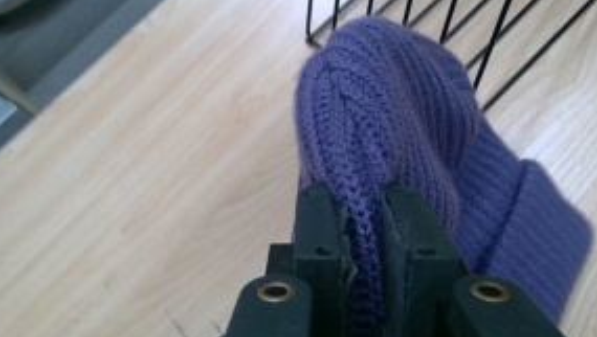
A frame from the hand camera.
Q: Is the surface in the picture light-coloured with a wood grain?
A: Yes, it is.
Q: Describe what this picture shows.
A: A dark gripper is holding a purple knitted item, possibly a hat, over a pale wooden surface, with a black wire rack or basket at the top.
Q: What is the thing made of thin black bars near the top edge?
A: A wire rack or basket
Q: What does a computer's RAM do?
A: It temporarily holds the data and programs the computer is currently using.
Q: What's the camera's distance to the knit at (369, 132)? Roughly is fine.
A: Looks like 12 cm.
